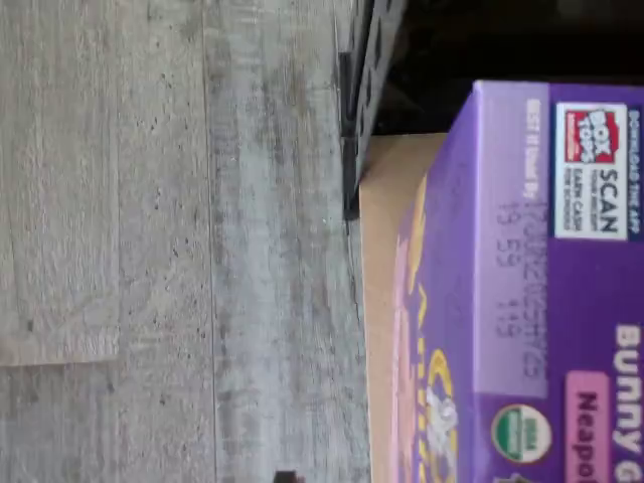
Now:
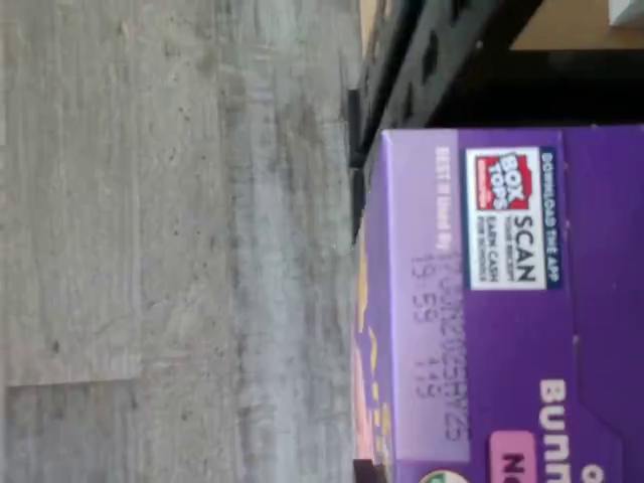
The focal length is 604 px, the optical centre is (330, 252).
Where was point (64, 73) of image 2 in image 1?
[42, 40]
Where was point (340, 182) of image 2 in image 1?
[331, 152]
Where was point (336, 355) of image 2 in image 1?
[325, 337]
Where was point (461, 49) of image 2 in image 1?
out of view
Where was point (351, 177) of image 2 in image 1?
[342, 147]
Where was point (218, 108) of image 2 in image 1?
[202, 74]
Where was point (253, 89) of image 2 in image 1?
[239, 53]
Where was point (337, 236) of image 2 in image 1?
[327, 210]
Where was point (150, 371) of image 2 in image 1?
[128, 353]
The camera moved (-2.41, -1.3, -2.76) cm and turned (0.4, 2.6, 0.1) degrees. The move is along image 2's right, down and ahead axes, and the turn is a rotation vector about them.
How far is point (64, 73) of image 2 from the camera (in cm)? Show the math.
Same point in image 1: (42, 40)
Lens distortion: small
Corrected for the turn = (42, 40) rotated by (-0.4, -2.6, -0.1) degrees = (8, 40)
Disparity in x = 8 − 64 = -56 px
Pixels from centre = 8 − 330 = -322 px
Depth = (focal length × move right − pixels from centre × move ahead) ÷ disparity = (604 × (-2.41) − (-322) × (-2.76)) ÷ (-56) = (-1455.64 − 888.72) ÷ (-56) = -2344.36 ÷ (-56) = 41.9 cm
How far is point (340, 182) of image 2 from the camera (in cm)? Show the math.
Same point in image 1: (331, 152)
Lens distortion: small
Corrected for the turn = (331, 152) rotated by (-0.4, -2.6, -0.1) degrees = (303, 156)
Disparity in x = 303 − 340 = -37 px
Pixels from centre = 303 − 330 = -27 px
Depth = (focal length × move right − pixels from centre × move ahead) ÷ disparity = (604 × (-2.41) − (-27) × (-2.76)) ÷ (-37) = (-1455.64 − 74.52) ÷ (-37) = -1530.16 ÷ (-37) = 41.4 cm
